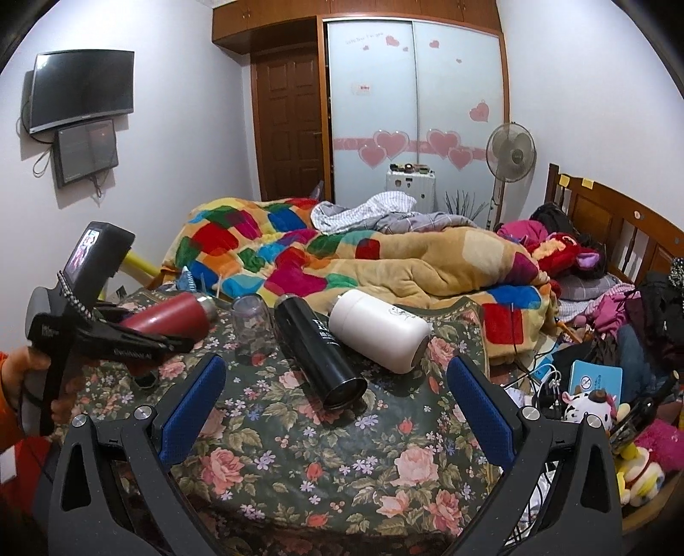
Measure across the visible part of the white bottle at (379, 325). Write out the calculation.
Actual size ~ 7.9 cm
Endpoints: (366, 356), (389, 304)
Size in pixels = sqrt((389 - 366)**2 + (356 - 304)**2) = 57 px
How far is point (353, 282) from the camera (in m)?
0.741
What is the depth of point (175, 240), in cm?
91.6
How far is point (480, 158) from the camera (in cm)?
178.4
